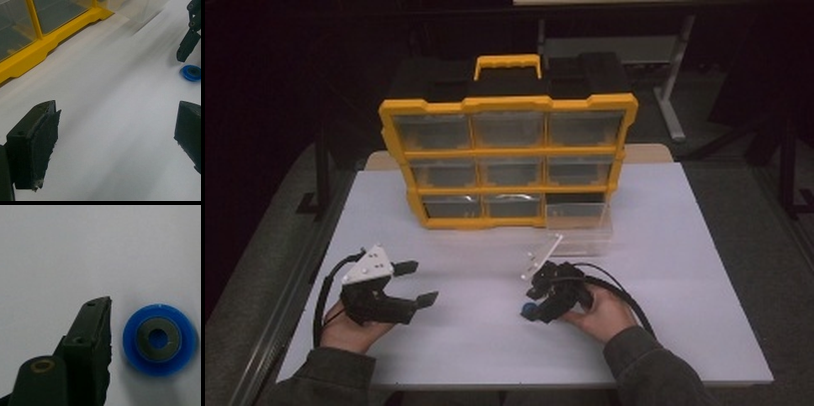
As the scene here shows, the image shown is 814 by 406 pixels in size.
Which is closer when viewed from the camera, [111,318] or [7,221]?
[111,318]

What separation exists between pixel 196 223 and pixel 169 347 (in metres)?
0.062

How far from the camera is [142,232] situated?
0.133 metres

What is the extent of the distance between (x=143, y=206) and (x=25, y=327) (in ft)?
0.268

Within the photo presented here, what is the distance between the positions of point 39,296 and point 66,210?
0.047m

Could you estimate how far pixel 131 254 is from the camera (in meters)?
0.132

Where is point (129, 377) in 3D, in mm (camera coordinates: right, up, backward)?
(13, -30, -118)

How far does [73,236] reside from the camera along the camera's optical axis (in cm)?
14.0

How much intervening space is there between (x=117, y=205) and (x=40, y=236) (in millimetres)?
42

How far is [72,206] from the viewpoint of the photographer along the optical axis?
14.4 centimetres

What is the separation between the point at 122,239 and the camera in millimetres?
134

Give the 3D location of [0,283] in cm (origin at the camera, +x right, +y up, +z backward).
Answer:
(-4.8, 1.1, -14.1)

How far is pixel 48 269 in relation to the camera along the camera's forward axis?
0.452 ft

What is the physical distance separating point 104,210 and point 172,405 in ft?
0.319

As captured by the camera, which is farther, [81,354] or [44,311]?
[44,311]

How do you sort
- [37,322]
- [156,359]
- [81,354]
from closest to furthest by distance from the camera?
[81,354] < [156,359] < [37,322]

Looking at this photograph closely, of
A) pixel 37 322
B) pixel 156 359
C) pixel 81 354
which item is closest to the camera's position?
pixel 81 354

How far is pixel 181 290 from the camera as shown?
4.83 inches

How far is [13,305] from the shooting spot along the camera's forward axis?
0.137 meters

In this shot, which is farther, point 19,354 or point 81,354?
point 19,354

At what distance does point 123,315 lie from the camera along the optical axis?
125mm

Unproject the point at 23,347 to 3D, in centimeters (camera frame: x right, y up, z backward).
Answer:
(-3.4, -1.9, -13.1)

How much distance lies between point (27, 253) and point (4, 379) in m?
0.061
